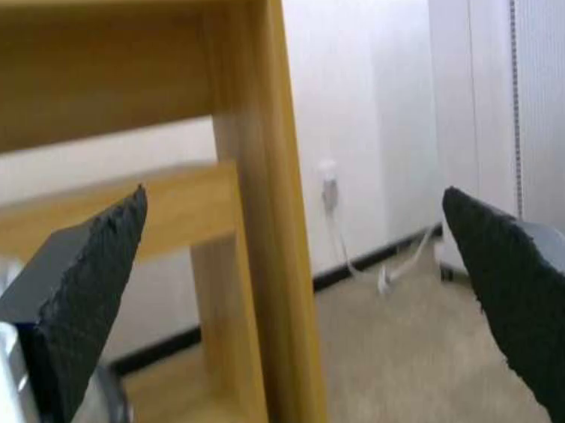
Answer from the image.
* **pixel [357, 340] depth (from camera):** 46 in.
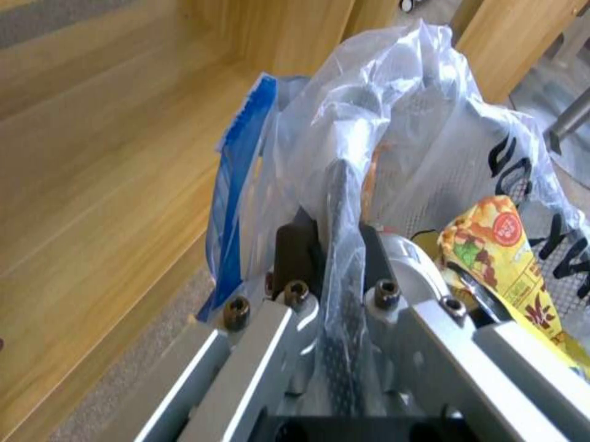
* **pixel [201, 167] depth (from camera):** 20 in.
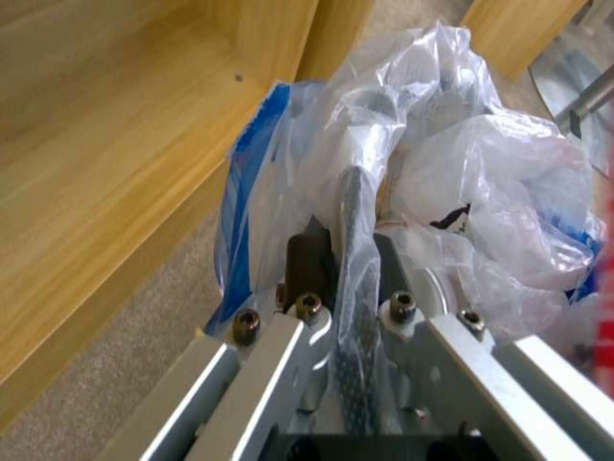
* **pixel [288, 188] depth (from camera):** 6 in.
